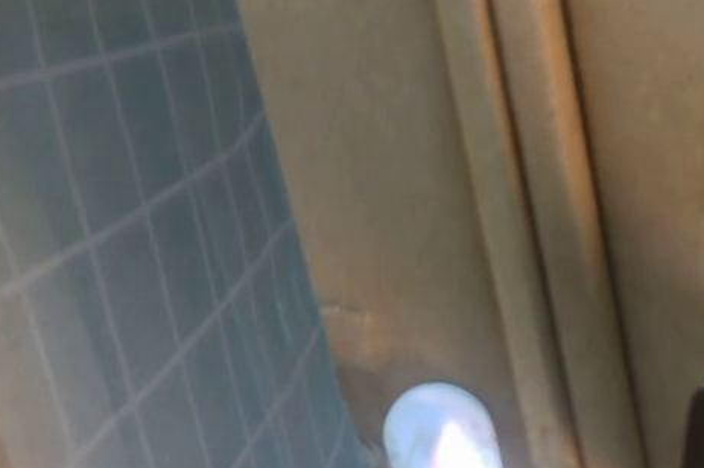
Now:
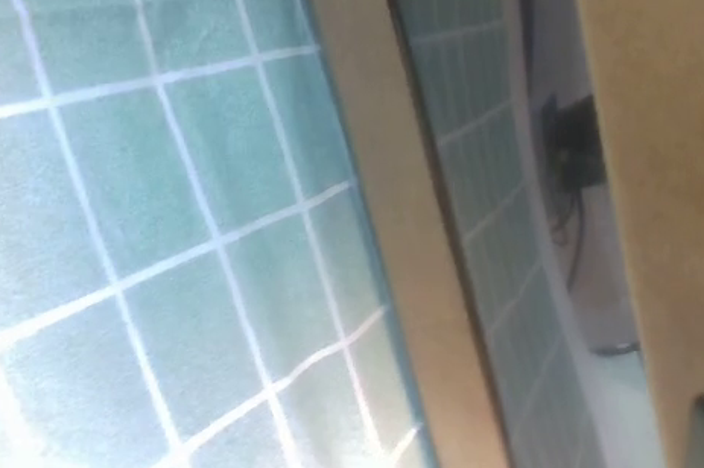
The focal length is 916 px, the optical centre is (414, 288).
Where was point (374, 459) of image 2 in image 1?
out of view
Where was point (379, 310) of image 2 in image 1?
out of view
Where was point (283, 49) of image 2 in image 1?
out of view
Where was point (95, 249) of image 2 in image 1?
out of view
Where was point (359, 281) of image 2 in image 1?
out of view
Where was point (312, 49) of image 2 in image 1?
out of view
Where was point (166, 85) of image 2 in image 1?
out of view
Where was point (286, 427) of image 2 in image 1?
out of view
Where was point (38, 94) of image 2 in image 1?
out of view
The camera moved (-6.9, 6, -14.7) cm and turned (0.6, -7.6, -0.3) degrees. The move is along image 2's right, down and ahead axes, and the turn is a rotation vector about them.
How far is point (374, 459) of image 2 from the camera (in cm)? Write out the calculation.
Match in image 1: out of view, so can't triangulate
Estimated depth ≈ 32.8 cm
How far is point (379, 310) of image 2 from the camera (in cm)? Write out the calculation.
Match in image 1: out of view, so can't triangulate
Estimated depth ≈ 34.2 cm
